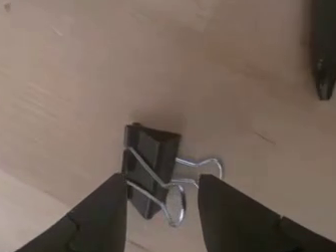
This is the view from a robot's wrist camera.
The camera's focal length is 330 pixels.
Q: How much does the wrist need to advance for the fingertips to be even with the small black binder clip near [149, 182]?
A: 0.016 m
